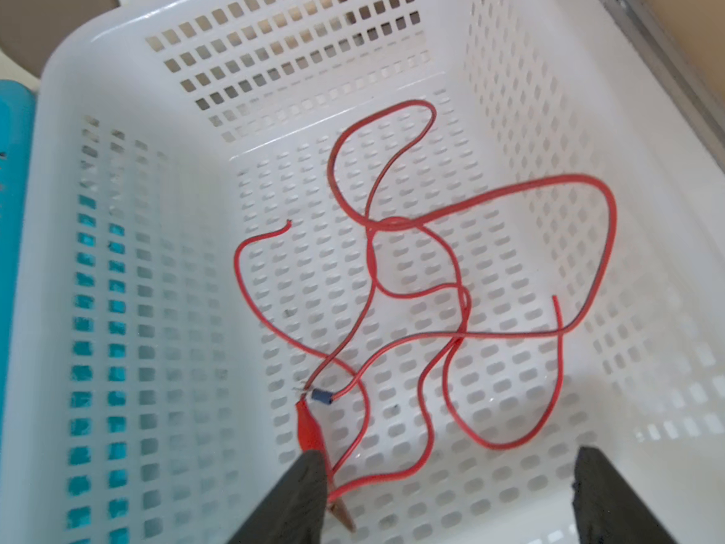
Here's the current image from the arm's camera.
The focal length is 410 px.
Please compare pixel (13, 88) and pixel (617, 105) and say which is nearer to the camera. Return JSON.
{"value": "pixel (617, 105)"}

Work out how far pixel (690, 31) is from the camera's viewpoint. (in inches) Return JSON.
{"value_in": 10}

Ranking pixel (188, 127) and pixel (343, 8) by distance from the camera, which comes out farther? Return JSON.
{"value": "pixel (188, 127)"}

